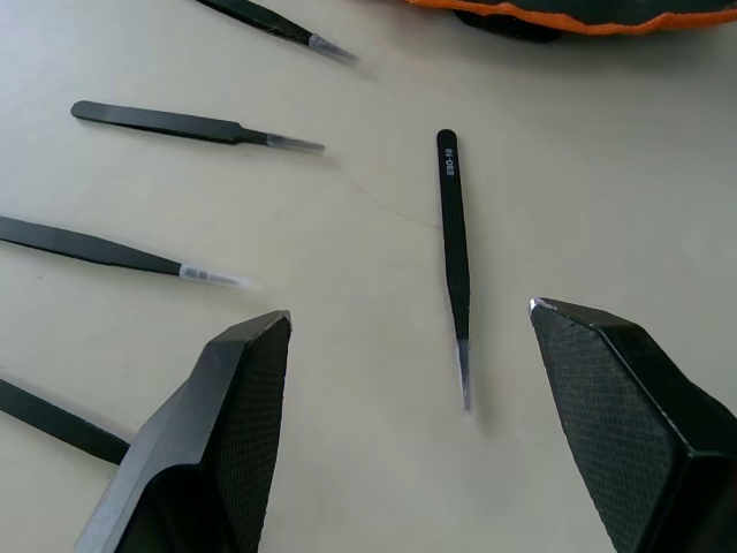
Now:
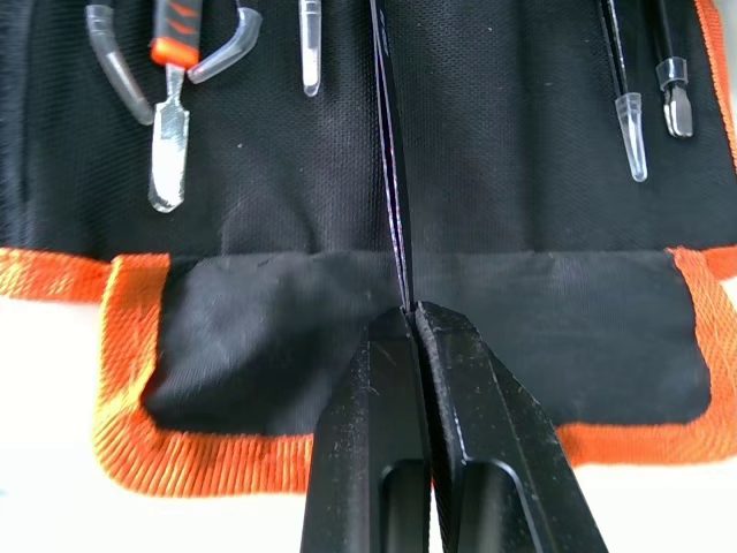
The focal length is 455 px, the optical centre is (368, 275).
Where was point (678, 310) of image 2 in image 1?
out of view
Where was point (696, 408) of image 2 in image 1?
out of view
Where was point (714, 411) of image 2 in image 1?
out of view
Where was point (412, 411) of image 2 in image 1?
on the gripper
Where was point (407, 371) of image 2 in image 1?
on the gripper
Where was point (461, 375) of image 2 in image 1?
on the gripper
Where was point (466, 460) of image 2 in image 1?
on the gripper
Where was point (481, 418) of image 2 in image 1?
on the gripper
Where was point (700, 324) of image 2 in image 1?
out of view
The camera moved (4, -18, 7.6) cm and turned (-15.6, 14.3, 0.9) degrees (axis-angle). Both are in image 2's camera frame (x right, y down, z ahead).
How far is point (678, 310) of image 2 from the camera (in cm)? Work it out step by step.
Same point in image 1: out of view, so can't triangulate
Estimated depth ≈ 12.5 cm
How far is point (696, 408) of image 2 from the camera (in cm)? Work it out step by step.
Same point in image 1: out of view, so can't triangulate
Estimated depth ≈ 12.3 cm
